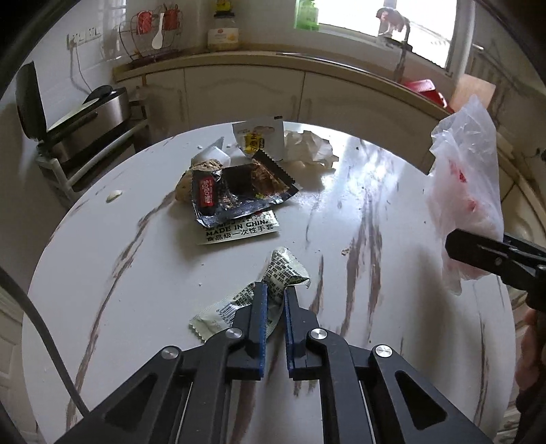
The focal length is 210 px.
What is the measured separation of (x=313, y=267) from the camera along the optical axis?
0.16 m

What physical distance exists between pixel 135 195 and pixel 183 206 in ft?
0.22

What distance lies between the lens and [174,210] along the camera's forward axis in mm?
187

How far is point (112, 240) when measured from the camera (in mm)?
161

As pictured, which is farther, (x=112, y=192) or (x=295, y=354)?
(x=112, y=192)

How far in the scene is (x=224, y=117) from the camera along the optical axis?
2.285ft

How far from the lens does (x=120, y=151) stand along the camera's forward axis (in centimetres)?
62.5

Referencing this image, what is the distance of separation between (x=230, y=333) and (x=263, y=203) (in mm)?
125

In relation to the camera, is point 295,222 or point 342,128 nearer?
point 295,222

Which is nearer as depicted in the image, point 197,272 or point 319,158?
point 197,272

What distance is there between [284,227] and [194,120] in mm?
779

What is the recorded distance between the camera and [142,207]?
0.617ft

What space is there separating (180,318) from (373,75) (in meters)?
0.69

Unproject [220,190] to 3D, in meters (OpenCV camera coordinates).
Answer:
(-0.043, -0.037, 0.175)

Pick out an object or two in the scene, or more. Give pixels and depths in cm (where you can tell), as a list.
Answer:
- round marble table (392, 307): 14.2 cm
- crumpled tissue (308, 150): 23.5 cm
- steel appliance (92, 115)
- yellow-and-white packet (260, 138): 22.5 cm
- crumpled green-and-white wrapper (287, 270): 13.3 cm
- black foil wrapper (235, 191): 18.0 cm

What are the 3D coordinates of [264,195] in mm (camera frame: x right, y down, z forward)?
(-7, -35, 187)

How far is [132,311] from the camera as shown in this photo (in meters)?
0.13

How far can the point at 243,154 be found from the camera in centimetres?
24.2
